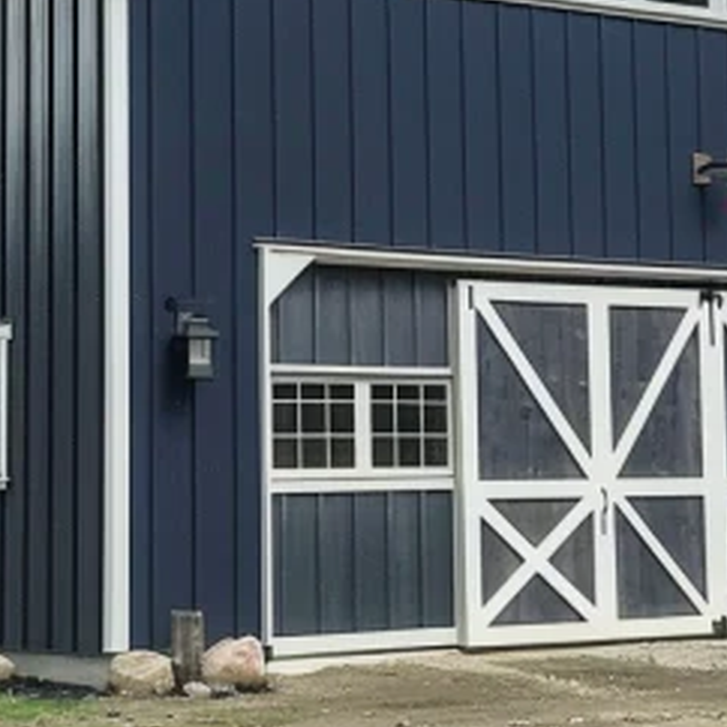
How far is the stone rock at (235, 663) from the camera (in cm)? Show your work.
Edges: (201, 664), (267, 664)
Real size ≈ 34.7 cm
Apparent size = 267 - 201 = 66 px
Focal length ≈ 2650 px
Depth = focal length · real size / apparent size = 2650 · 34.7 / 66 = 1393.3 cm
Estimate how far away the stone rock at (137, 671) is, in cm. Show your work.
Edges: (107, 674), (174, 674)
Real size ≈ 35.0 cm
Apparent size = 174 - 107 = 67 px
Depth = focal length · real size / apparent size = 2650 · 35.0 / 67 = 1384.3 cm
